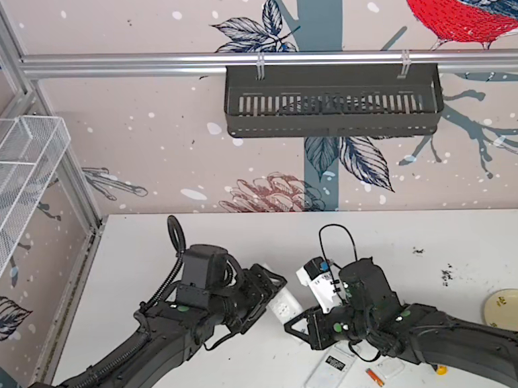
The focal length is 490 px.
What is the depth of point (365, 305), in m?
0.715
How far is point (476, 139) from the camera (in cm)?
111.4
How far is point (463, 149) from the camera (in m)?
1.131
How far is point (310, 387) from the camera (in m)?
0.924
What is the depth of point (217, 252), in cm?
71.8
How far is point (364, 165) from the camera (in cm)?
117.1
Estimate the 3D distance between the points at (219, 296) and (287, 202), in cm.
53.2
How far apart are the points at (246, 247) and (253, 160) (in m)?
0.232
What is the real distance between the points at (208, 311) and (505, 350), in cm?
39.2
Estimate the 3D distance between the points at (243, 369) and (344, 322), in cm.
28.4
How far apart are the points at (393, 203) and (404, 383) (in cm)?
48.7
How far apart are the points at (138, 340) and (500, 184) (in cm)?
97.1
